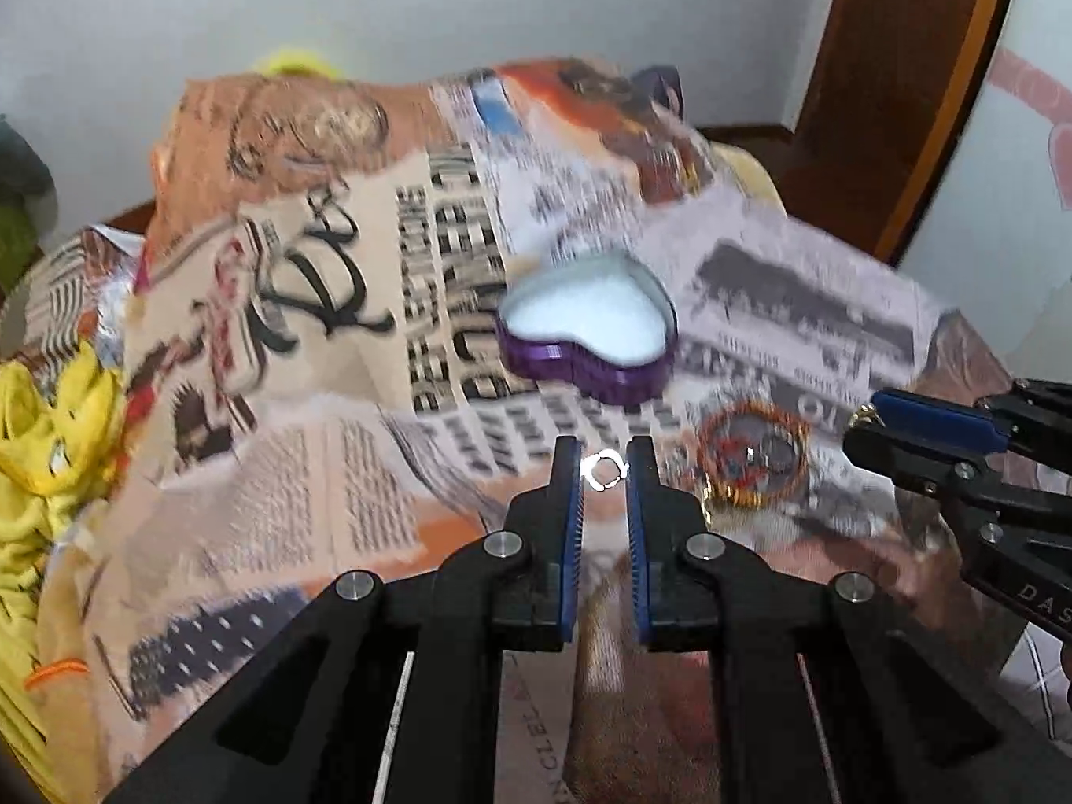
(1) Not the length, the width: how wide is the purple heart-shaped tin at pixel (589, 336)? A rough figure will do.
Solution: 10 centimeters
(2) Depth estimate for the purple heart-shaped tin at pixel (589, 336), please. A rough figure will do.
Solution: 26 centimeters
(3) So how far away from us is the wooden door at pixel (914, 29) in this picture? A rough figure will do.
Solution: 132 centimeters
